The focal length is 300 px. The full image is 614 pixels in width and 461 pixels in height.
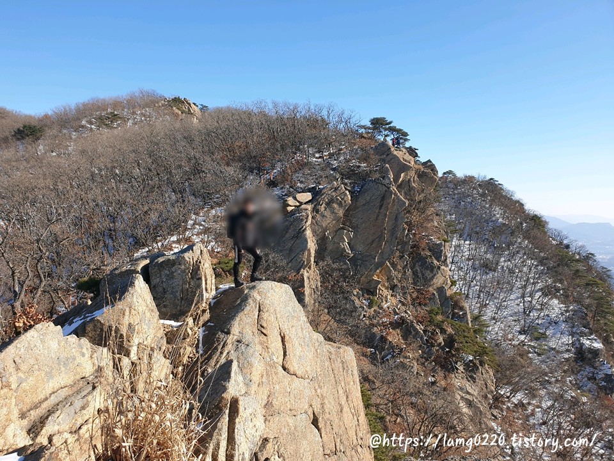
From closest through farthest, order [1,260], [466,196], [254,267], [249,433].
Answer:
[249,433], [254,267], [1,260], [466,196]

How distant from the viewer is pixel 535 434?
19.9 m

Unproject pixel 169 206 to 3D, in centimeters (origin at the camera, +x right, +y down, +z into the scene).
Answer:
(-738, -129, 1619)

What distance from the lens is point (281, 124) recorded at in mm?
24719

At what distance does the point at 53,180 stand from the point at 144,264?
18557mm

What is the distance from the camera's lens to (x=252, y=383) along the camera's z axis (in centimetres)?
390

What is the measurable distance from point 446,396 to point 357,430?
11527 millimetres

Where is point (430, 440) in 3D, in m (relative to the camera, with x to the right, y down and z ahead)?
(4.95, 8.42, 12.10)

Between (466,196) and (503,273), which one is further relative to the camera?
(466,196)

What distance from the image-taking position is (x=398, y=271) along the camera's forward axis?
70.1 ft

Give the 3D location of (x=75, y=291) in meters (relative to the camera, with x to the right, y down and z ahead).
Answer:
(-8.81, 2.32, 11.45)

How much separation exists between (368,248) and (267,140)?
1180 centimetres

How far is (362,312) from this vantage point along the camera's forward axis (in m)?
17.8

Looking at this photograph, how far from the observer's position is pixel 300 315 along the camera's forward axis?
221 inches

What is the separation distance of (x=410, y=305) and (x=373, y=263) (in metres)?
5.04

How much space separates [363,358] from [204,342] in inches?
531

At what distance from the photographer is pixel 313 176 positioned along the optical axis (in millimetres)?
19406

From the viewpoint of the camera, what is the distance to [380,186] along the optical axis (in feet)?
59.6

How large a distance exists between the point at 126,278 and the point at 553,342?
43.8 meters

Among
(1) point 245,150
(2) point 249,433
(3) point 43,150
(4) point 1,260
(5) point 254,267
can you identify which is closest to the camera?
(2) point 249,433

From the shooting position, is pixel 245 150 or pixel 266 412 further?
pixel 245 150

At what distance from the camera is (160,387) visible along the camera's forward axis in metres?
2.22

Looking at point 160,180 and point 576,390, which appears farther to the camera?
point 576,390
